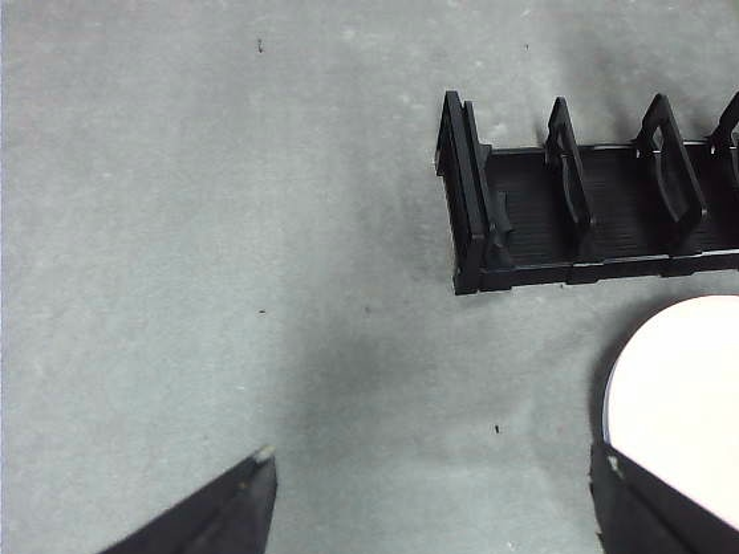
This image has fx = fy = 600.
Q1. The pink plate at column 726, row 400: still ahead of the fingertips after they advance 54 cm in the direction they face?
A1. No.

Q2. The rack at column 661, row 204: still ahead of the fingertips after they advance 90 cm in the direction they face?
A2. No.

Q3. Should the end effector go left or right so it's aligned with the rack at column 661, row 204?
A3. Right.

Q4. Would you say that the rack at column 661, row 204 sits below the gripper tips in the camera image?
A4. No.

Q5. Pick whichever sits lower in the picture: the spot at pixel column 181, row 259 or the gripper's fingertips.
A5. The gripper's fingertips.

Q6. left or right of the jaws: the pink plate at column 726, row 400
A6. Right.

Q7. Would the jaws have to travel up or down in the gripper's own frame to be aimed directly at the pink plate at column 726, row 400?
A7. Down.

